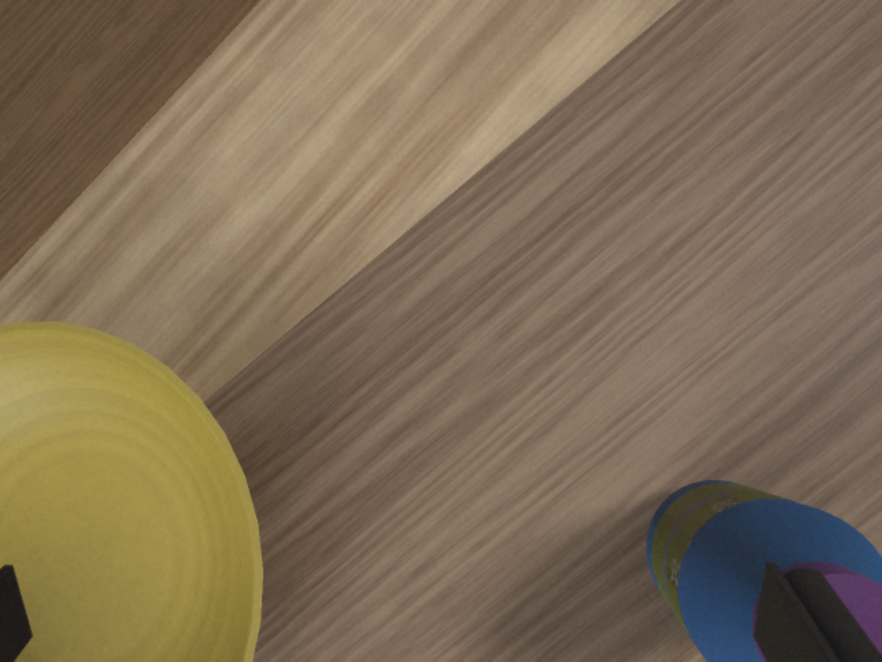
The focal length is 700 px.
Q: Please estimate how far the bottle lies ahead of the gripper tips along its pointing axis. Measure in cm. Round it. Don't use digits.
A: seven centimetres
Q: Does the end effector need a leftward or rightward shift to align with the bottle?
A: right
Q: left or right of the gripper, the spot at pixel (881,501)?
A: right
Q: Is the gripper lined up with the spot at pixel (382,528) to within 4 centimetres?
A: no
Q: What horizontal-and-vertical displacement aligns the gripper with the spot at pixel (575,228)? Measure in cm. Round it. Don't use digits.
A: right six centimetres and up one centimetre
